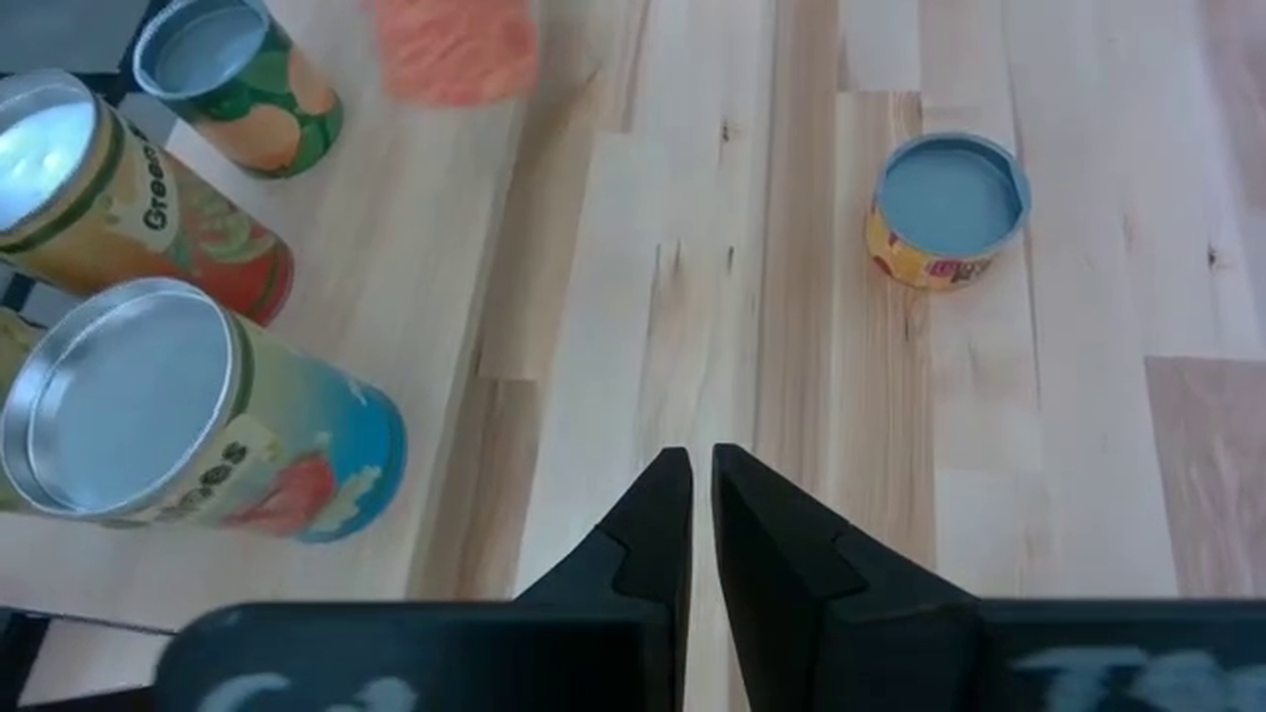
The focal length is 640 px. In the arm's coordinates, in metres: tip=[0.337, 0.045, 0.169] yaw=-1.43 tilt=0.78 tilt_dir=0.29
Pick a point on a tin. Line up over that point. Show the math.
Tin: at (179, 424)
Spot straight below the gripper: (723, 578)
Error right in the image: about -0.144 m
Error up in the image: about 0.029 m
Image right, in the arm's axes = (cos(yaw), sin(yaw)) = (cos(-1.43), sin(-1.43)) = (0.140, -0.990)
Image up, in the arm's axes = (-sin(yaw), cos(yaw)) = (0.990, 0.140)
Move = error right * image right + error up * image up = -0.144 * (0.140, -0.990) + 0.029 * (0.990, 0.140) = (0.009, 0.147) m
Goal = tip + move = (0.337, 0.045) + (0.009, 0.147) = (0.346, 0.192) m
Distance to move = sqrt(0.009^2 + 0.147^2) = 0.147 m
Already lined up (within 0.02 m)? 0.147 >= 0.02, so no
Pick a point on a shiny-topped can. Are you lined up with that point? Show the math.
Shiny-topped can: at (115, 218)
Spot straight below the gripper: (723, 578)
Error right in the image: about -0.198 m
Error up in the image: about 0.106 m
Image right, in the arm's axes = (cos(yaw), sin(yaw)) = (cos(-1.43), sin(-1.43)) = (0.140, -0.990)
Image up, in the arm's axes = (-sin(yaw), cos(yaw)) = (0.990, 0.140)
Move = error right * image right + error up * image up = -0.198 * (0.140, -0.990) + 0.106 * (0.990, 0.140) = (0.077, 0.211) m
Goal = tip + move = (0.337, 0.045) + (0.077, 0.211) = (0.414, 0.256) m
Distance to move = sqrt(0.077^2 + 0.211^2) = 0.225 m
Lined up (within 0.02 m)? 0.225 >= 0.02, so no
